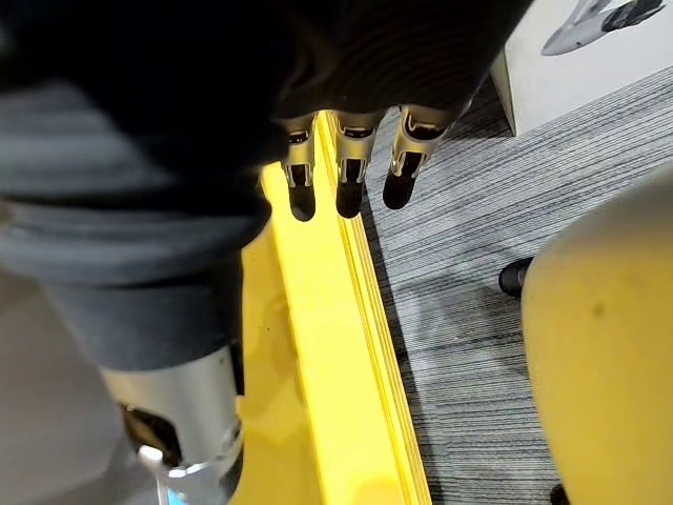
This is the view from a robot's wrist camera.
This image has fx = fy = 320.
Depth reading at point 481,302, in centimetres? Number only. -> 55.1
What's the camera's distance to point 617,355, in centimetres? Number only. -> 11.3
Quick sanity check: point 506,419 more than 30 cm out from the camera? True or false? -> true
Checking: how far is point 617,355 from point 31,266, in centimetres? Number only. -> 16.6
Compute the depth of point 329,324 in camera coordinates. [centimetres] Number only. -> 48.3
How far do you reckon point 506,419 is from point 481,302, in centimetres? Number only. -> 19.7
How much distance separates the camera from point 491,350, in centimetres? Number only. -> 54.3
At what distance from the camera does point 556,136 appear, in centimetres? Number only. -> 48.9
